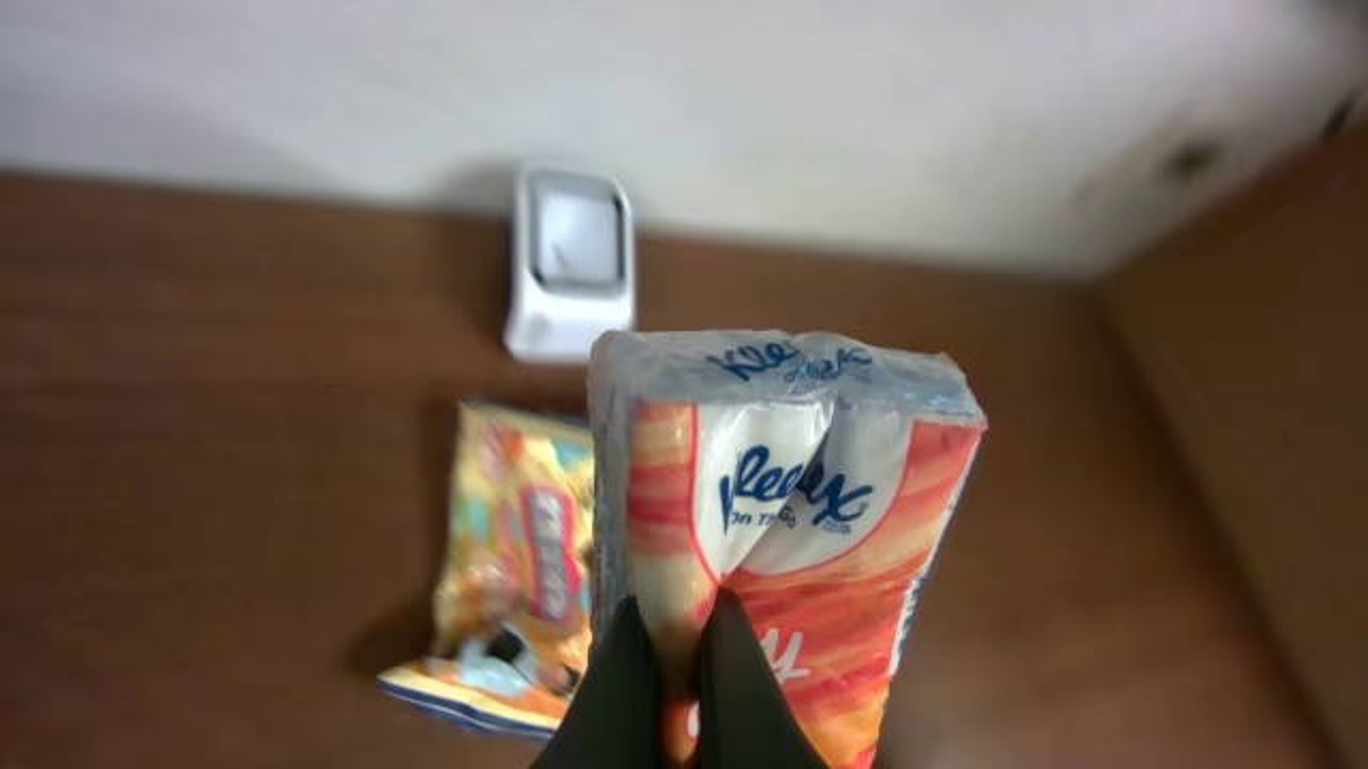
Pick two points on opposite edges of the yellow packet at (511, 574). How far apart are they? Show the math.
Real size: about 18.7 cm
Edge pixels: (466, 725), (558, 421)
Size in pixels = sqrt((558 - 466)^2 + (725 - 421)^2) = 318 px
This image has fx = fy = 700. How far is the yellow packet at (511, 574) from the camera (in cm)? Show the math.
Distance = focal length * real size / size in pixels = 700 * 18.7 / 318 = 41.2 cm
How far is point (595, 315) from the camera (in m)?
0.515
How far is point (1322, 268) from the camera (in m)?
0.766
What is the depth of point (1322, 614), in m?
0.773
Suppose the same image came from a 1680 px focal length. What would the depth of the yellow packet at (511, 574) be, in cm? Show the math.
Distance = focal length * real size / size in pixels = 1680 * 18.7 / 318 = 98.8 cm
